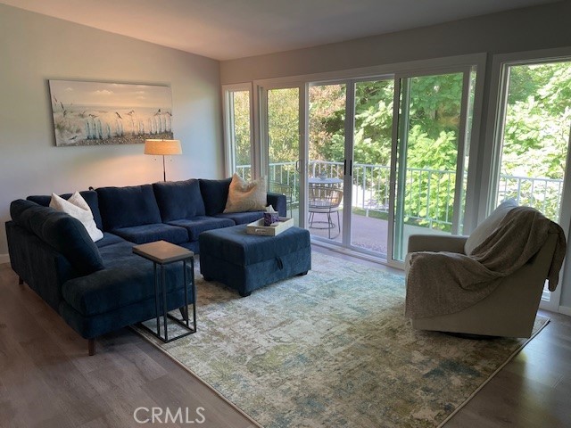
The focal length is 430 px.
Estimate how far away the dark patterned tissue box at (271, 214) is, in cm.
402.7
